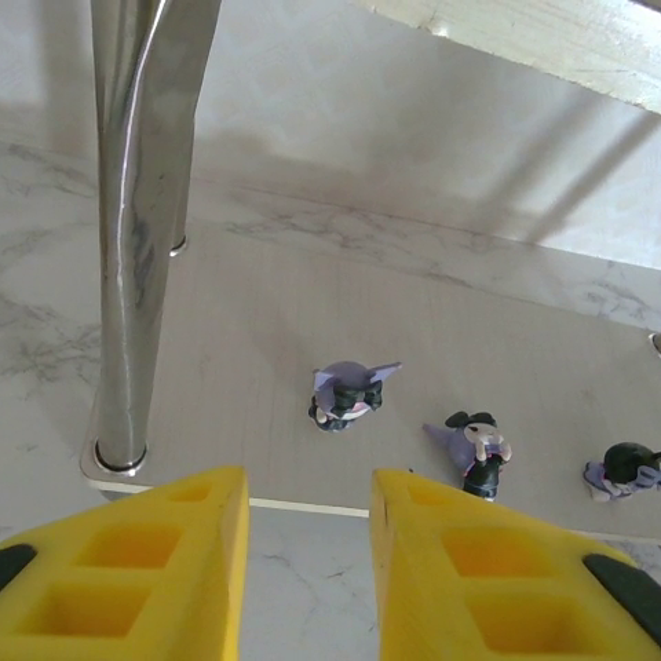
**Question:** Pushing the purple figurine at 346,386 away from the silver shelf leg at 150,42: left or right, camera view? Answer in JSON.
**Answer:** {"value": "right"}

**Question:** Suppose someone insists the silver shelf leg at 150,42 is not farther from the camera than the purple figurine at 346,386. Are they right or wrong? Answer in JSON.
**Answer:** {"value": "right"}

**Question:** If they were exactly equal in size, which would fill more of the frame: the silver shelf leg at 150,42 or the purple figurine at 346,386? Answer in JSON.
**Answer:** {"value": "the silver shelf leg"}

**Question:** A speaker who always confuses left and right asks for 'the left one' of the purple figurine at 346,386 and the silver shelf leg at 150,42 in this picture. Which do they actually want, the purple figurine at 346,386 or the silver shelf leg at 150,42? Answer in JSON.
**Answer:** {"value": "the purple figurine"}

